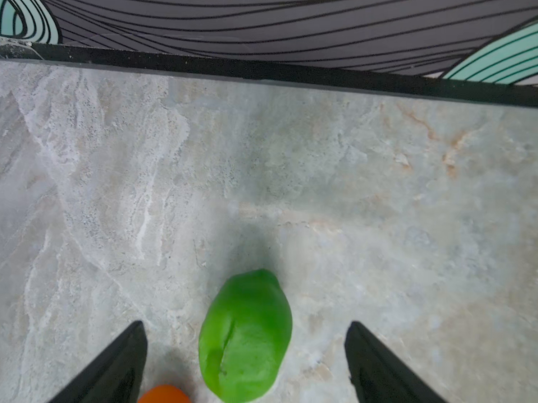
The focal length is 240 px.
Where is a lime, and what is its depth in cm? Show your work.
Position in the image: (244, 339)
Edges: (204, 320), (285, 351)
Span in pixels = sqrt((285 - 204)^2 + (351 - 320)^2) = 87 px
Actual span ≈ 4.6 cm
Depth = focal length * actual span / span in pixels = 240 * 4.6 / 87 = 12.7 cm
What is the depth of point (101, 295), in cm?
18.2
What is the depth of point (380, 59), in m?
0.184
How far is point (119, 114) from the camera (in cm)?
20.2
